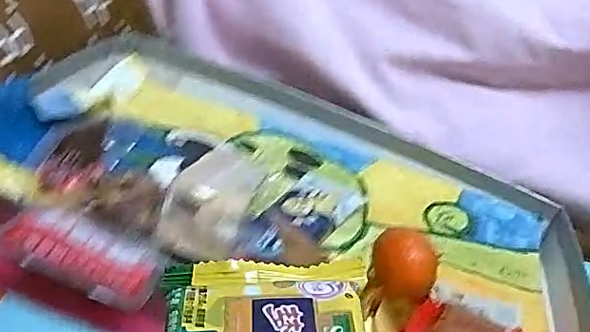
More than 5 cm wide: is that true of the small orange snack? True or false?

false

